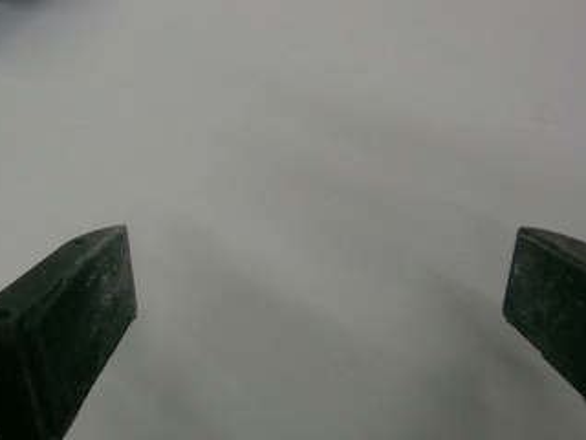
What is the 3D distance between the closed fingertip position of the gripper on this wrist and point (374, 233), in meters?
0.018

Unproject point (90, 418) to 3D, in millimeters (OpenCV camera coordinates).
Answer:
(-51, 50, 99)

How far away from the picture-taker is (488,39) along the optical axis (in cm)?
15.4

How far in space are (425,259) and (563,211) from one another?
0.045 metres

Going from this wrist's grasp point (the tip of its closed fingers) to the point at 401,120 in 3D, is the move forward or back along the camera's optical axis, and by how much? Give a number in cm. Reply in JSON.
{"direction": "forward", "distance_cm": 2.5}

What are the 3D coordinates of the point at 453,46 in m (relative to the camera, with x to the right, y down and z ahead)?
(0.062, -0.067, 0.153)

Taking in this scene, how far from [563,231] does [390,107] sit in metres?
0.066

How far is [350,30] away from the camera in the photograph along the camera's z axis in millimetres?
162

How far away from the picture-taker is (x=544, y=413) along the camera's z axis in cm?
9.5

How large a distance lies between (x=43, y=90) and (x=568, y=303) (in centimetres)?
18.4

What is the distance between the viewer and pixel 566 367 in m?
0.074

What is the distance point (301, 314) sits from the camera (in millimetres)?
109

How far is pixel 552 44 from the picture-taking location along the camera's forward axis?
0.151 metres

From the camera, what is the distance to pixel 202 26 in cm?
16.8

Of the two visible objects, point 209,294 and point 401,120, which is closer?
point 209,294

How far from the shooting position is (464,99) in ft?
0.461

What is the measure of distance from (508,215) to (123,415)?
120mm

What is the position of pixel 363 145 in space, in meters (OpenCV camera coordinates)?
(0.024, -0.025, 0.134)

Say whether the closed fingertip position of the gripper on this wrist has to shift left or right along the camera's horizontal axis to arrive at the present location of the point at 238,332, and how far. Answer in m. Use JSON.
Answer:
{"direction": "left", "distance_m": 0.022}

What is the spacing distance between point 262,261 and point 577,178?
0.328 ft

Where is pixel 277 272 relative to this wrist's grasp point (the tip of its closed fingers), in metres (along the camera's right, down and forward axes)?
(-0.012, 0.009, 0.002)

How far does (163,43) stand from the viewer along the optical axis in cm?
16.5

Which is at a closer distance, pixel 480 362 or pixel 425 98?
pixel 480 362

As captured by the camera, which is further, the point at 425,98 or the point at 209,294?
the point at 425,98
